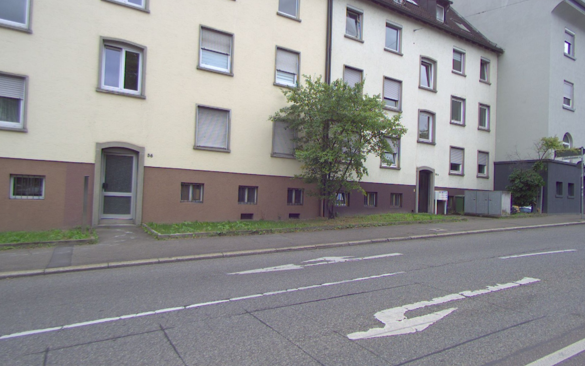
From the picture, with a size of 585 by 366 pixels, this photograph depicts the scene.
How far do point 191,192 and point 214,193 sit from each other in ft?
2.85

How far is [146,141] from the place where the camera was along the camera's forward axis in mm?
12139

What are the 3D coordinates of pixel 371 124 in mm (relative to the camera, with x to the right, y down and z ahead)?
(3188, -2241, 14187)

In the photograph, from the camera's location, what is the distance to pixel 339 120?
1252cm

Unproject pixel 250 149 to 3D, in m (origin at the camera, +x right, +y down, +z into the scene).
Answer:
(-1.73, -1.32, 14.27)

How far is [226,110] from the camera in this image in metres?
13.7

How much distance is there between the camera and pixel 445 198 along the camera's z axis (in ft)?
70.0

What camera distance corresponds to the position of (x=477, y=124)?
74.2 feet

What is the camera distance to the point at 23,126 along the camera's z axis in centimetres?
1029

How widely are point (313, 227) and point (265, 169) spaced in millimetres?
3793

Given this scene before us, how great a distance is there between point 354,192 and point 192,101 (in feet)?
28.3

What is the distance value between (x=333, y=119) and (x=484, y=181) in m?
14.1

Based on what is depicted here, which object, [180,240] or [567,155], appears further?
[567,155]

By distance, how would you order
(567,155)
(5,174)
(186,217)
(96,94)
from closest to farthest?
(5,174), (96,94), (186,217), (567,155)

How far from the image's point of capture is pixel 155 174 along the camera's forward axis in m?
12.3

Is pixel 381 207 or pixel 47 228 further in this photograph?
pixel 381 207

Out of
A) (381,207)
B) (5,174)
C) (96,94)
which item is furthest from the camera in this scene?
(381,207)

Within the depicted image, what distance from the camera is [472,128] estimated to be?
72.9ft

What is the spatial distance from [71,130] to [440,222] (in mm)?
13647

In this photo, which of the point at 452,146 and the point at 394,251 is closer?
the point at 394,251

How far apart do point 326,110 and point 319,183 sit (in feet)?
9.17

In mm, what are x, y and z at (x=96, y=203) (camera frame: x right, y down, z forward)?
(-6531, 651, 11531)

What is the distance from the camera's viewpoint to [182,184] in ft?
42.8
